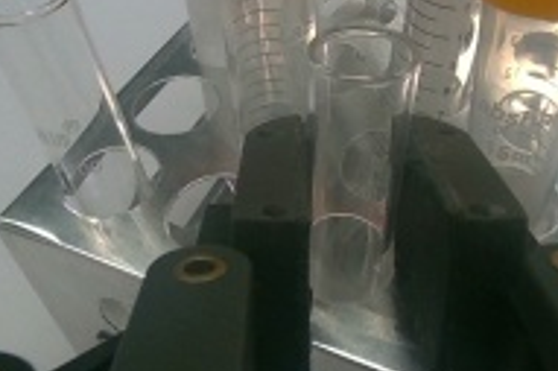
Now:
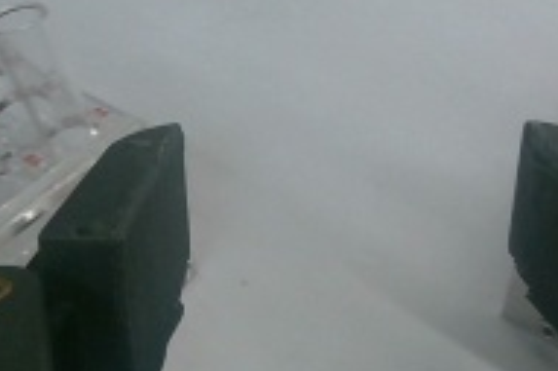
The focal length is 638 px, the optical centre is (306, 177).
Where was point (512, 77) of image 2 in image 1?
hidden
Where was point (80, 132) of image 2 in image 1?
out of view
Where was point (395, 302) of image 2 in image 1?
out of view
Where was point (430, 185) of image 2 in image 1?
hidden
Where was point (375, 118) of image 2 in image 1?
out of view
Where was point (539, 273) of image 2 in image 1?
on the gripper
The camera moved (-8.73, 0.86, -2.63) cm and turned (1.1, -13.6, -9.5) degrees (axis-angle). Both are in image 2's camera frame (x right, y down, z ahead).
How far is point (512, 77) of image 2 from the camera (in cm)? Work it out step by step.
Same point in image 1: hidden, so can't triangulate
Estimated depth ≈ 29.2 cm
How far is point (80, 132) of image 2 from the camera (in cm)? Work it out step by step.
Same point in image 1: out of view, so can't triangulate
Estimated depth ≈ 17.9 cm
